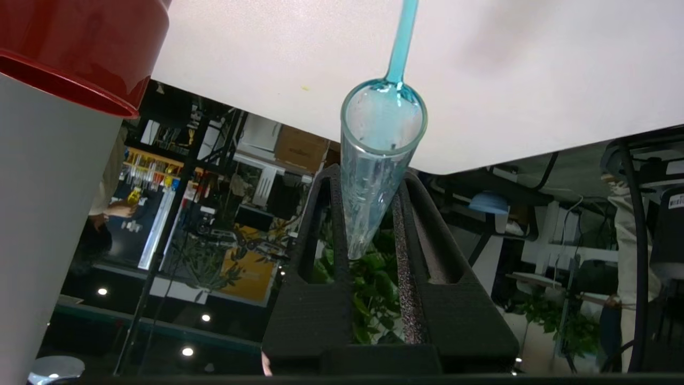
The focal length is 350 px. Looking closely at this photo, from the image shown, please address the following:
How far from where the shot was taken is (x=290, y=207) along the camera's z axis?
9.911 feet

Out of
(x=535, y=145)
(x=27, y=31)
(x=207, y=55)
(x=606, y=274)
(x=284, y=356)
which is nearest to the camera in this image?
(x=284, y=356)

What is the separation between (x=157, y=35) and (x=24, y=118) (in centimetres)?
47.3

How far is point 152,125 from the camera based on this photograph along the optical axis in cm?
210.8

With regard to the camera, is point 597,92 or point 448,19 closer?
point 448,19

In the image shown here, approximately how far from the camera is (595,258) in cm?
258.2

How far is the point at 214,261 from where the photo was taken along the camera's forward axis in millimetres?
3346

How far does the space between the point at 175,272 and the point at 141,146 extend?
1.74 metres

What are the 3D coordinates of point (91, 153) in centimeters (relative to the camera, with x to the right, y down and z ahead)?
(-52.8, -7.7, 72.8)

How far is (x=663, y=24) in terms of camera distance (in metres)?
0.15

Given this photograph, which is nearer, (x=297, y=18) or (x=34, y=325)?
(x=297, y=18)

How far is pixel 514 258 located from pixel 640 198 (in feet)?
9.84

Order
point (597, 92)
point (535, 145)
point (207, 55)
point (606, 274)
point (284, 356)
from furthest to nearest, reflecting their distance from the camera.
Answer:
point (606, 274)
point (207, 55)
point (535, 145)
point (597, 92)
point (284, 356)

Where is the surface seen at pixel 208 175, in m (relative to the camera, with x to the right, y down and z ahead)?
(-0.809, -0.091, 2.133)

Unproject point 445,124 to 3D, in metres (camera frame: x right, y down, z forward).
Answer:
(0.098, -0.060, 0.317)

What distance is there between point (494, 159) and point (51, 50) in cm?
36.8

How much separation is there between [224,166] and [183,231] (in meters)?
0.80

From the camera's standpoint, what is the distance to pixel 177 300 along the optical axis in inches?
139.45

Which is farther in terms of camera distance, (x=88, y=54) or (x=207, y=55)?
(x=207, y=55)

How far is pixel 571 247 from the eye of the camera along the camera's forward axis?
2.69 meters

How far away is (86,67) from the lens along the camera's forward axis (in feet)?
0.56

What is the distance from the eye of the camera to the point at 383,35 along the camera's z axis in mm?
213

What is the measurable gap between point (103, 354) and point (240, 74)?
4187 millimetres
